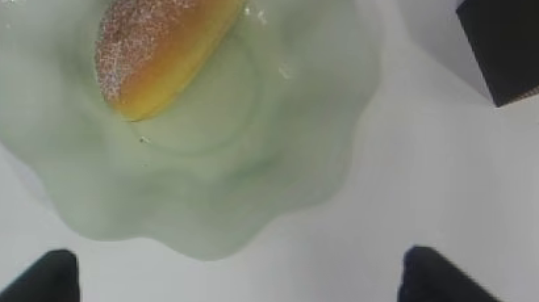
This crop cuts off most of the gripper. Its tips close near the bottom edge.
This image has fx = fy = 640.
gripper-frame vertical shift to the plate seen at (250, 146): Down by 88 millimetres
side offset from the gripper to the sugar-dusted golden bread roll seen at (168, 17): Left by 36 millimetres
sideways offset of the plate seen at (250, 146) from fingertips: Right by 11 millimetres
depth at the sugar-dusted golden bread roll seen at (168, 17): 359 millimetres
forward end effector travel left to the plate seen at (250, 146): 276 millimetres
